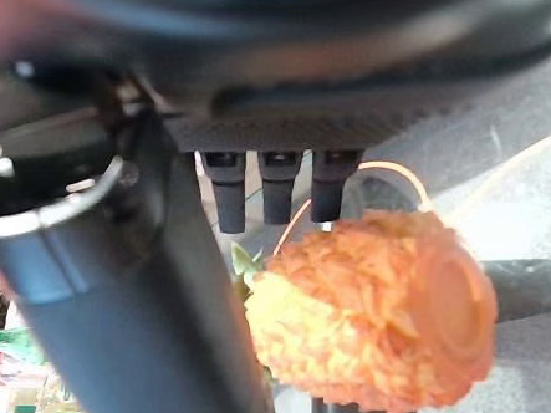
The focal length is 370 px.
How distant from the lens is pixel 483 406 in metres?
0.192

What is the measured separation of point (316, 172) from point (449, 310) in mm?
79

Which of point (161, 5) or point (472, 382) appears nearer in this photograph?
point (161, 5)

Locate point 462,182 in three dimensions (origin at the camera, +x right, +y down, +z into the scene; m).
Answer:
(0.115, -0.014, 0.246)

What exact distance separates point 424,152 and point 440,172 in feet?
0.077

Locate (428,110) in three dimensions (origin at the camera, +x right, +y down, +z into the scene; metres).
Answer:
(0.024, -0.015, 0.064)

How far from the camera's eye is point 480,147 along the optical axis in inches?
9.56

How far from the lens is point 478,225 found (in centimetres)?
22.7

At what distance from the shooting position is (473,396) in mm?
198

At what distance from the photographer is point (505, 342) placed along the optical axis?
0.194 metres

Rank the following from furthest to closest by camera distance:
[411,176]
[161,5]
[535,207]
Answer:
1. [411,176]
2. [535,207]
3. [161,5]

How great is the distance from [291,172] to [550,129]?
0.158 m

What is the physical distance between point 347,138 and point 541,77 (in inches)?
7.81

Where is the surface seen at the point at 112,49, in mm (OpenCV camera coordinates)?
(-20, -19, 47)

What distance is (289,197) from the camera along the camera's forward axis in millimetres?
154

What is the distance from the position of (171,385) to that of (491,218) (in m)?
0.216

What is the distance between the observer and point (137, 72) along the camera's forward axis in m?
0.051

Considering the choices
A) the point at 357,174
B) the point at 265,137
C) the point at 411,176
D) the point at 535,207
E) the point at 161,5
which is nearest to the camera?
the point at 161,5

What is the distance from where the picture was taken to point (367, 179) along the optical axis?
318 millimetres

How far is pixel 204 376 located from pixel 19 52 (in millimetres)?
54

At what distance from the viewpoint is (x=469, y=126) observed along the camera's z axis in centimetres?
25.3

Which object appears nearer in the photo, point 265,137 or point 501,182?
point 265,137

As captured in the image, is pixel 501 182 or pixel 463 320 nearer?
pixel 463 320
